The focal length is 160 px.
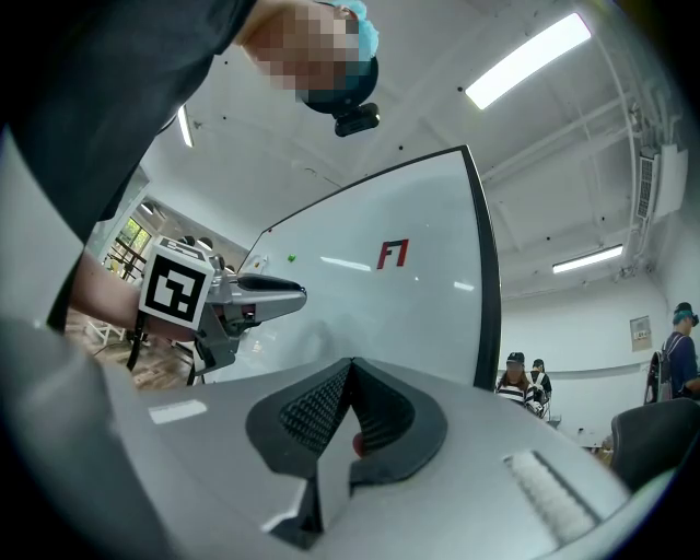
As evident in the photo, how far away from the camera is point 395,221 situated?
1.013 feet

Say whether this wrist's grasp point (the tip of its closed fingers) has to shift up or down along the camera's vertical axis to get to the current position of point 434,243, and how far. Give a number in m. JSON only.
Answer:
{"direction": "up", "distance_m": 0.103}

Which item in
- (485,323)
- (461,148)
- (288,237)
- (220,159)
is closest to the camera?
(485,323)

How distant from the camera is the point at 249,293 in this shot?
179 mm

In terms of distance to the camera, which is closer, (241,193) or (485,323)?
(485,323)

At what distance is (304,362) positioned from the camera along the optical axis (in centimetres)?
25.9

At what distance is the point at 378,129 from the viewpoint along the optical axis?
5.987ft

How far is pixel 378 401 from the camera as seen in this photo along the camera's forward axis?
0.245 ft

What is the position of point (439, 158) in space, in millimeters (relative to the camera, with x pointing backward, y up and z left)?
(-336, 299, -217)

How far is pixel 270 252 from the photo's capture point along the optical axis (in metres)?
0.69

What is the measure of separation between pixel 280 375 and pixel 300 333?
0.796 ft

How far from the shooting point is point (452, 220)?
0.762 ft

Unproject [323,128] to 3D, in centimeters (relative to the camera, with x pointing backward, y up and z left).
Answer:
(-201.2, 227.3, 45.3)

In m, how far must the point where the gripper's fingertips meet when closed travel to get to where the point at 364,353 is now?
0.12

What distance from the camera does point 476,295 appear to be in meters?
0.16

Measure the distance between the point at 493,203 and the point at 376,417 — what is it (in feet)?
9.86

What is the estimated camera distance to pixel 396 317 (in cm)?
21.0

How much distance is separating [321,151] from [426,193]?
2934 mm

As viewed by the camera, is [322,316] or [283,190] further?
[283,190]

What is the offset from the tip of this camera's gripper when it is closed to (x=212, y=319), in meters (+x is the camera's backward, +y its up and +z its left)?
(-0.032, 0.008, 0.138)

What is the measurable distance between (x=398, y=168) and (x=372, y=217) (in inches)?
7.94

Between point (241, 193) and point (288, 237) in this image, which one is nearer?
point (288, 237)

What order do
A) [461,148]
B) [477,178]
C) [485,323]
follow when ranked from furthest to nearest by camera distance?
1. [461,148]
2. [477,178]
3. [485,323]

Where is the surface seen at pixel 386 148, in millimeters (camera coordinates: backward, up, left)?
(-2042, 1885, -496)

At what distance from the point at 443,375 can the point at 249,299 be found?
0.748 feet

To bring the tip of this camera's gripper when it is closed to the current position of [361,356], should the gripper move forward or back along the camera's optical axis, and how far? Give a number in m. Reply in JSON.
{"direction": "forward", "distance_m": 0.103}

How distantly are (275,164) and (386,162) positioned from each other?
2129mm
